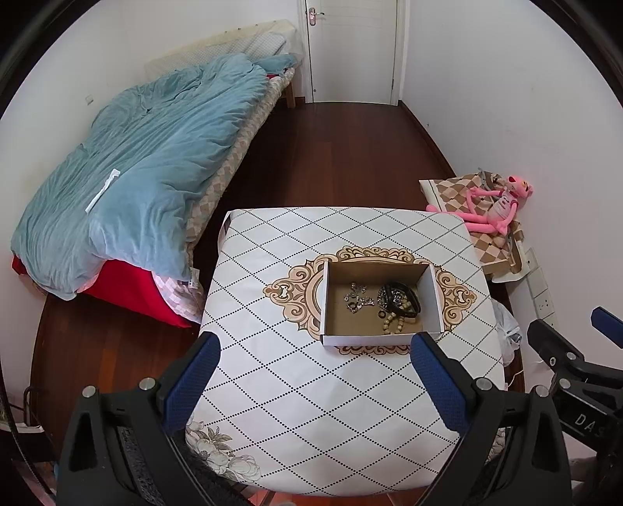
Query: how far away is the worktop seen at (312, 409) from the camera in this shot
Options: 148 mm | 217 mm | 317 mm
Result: 317 mm
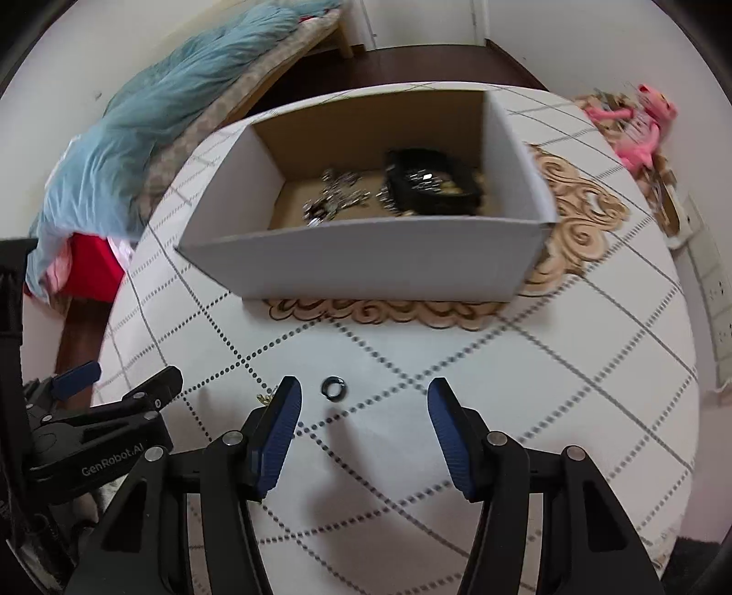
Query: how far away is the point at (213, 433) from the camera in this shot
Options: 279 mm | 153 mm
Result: 153 mm
